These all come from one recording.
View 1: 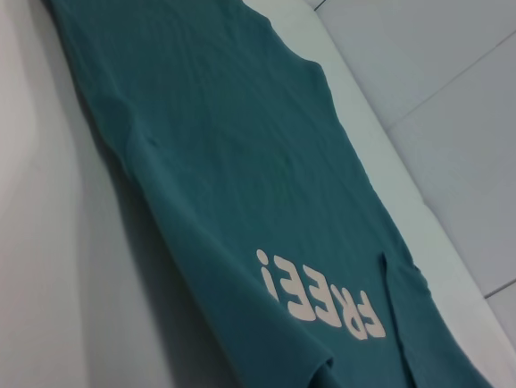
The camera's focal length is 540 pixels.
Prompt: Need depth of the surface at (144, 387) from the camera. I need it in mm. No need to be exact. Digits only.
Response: 258

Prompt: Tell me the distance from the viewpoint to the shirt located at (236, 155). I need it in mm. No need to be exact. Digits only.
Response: 481

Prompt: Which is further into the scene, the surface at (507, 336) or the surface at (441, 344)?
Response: surface at (507, 336)

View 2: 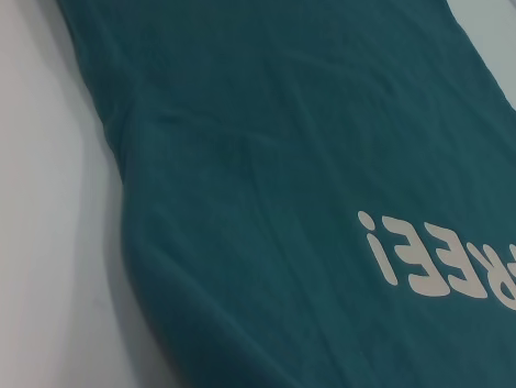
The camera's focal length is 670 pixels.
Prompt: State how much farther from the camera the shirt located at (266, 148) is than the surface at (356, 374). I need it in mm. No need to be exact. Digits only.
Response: 77

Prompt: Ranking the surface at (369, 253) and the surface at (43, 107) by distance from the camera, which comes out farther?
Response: surface at (369, 253)

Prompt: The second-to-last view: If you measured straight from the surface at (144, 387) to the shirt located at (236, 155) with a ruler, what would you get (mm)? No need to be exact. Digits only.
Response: 258

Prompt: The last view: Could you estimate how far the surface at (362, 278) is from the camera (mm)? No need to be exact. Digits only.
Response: 337

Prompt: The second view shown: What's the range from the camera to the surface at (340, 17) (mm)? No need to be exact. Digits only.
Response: 566

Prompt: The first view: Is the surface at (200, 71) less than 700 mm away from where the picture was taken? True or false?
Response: True.

